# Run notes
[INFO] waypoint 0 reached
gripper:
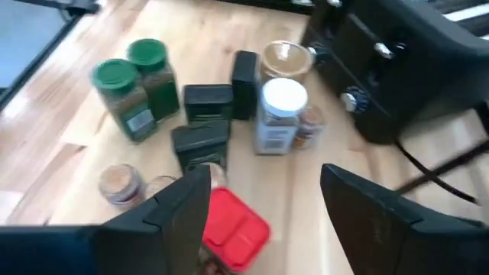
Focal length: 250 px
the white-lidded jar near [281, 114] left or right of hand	right
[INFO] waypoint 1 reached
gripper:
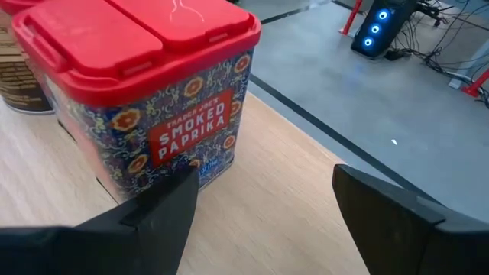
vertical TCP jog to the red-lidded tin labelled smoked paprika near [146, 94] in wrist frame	up by 44 mm
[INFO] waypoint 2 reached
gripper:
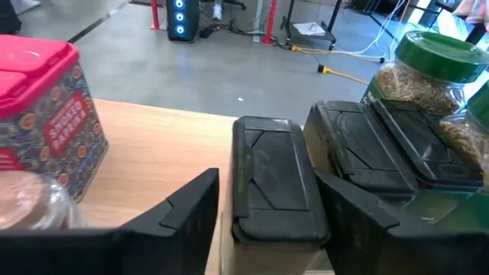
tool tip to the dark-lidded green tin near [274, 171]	22 mm
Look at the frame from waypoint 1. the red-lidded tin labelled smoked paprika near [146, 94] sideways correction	left by 35 mm
